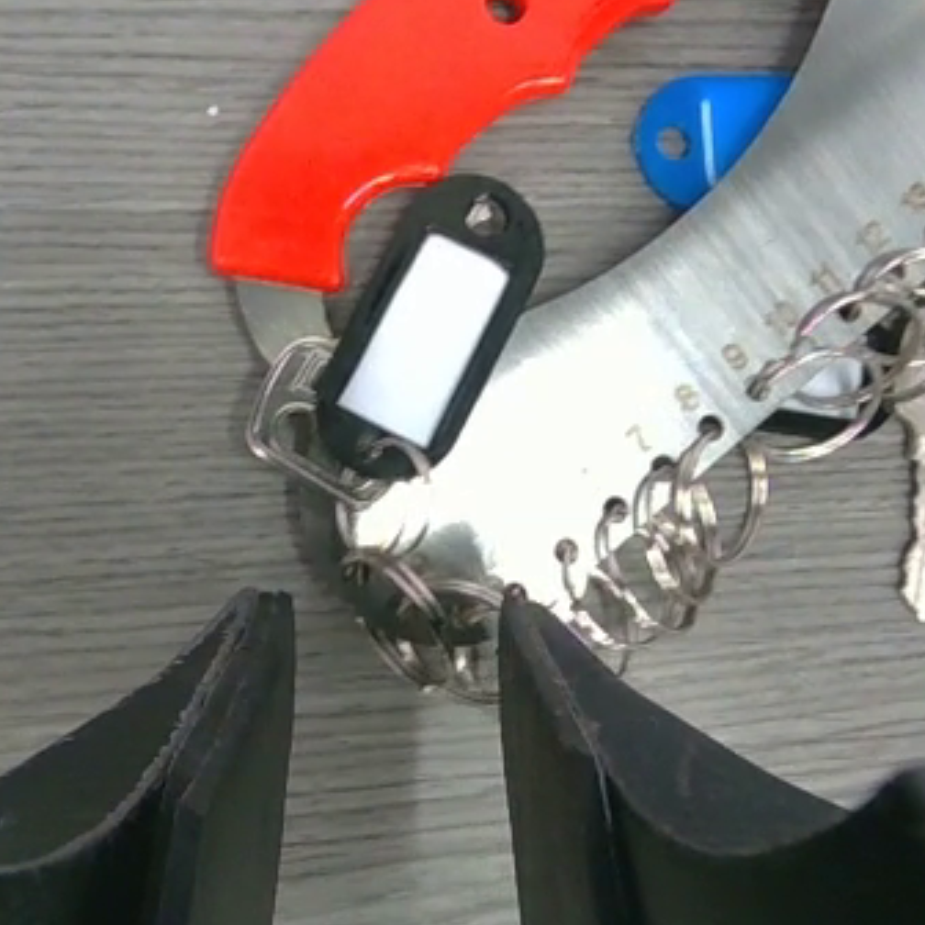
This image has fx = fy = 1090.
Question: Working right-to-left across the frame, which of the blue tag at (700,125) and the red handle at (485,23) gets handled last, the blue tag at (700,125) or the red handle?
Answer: The red handle.

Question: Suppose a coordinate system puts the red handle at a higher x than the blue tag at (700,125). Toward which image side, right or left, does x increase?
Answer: Left.

